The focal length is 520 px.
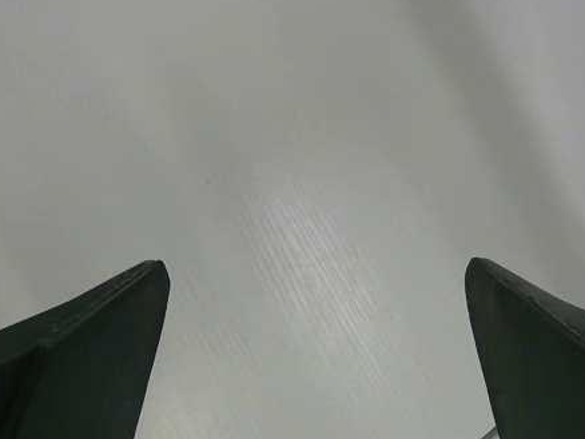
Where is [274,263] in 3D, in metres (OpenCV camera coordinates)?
(-0.011, 0.028, 0.341)

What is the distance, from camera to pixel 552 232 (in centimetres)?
41.4

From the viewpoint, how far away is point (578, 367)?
0.083m

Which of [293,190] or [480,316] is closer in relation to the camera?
[480,316]

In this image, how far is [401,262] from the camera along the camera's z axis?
1.211 ft

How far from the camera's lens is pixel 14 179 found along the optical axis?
0.300 m

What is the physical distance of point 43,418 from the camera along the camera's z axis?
0.283 feet

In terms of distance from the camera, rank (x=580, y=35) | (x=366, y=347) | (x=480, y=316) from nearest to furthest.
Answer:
1. (x=480, y=316)
2. (x=366, y=347)
3. (x=580, y=35)

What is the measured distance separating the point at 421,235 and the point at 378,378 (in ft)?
0.344

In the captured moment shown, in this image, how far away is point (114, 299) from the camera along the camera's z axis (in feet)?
0.374

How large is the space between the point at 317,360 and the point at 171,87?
200 mm

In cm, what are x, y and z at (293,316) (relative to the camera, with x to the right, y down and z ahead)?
(0.1, 6.3, 34.1)

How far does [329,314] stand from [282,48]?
18.4cm

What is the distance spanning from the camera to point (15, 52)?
307 millimetres

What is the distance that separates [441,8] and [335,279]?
0.762 feet

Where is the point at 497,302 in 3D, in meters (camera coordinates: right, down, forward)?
(0.048, 0.019, 0.121)

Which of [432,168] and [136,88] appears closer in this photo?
[136,88]

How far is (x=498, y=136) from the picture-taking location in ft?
1.338

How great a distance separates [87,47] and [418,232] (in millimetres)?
252

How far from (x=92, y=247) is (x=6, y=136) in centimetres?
8.0

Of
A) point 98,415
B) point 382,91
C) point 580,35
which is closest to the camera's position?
point 98,415

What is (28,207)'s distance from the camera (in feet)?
0.987

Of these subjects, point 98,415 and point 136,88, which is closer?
point 98,415
